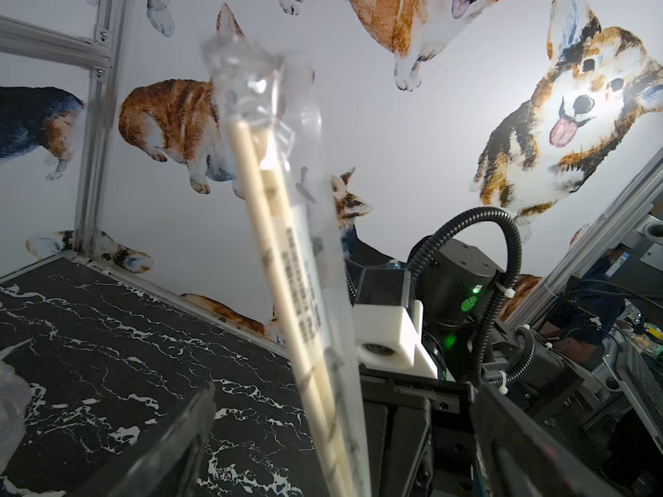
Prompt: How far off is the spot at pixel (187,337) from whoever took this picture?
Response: 63.1 cm.

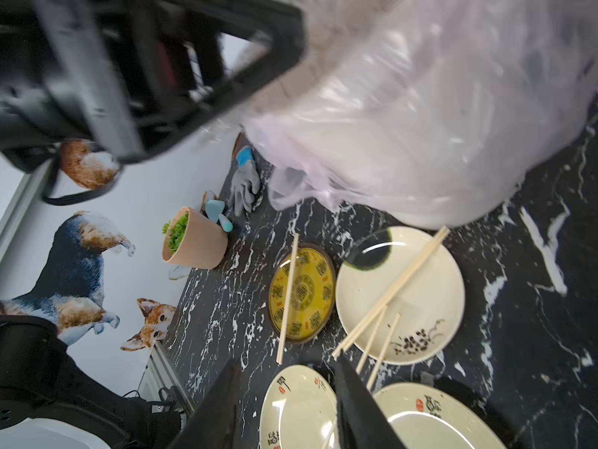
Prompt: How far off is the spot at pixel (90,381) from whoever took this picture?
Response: 34.3 cm.

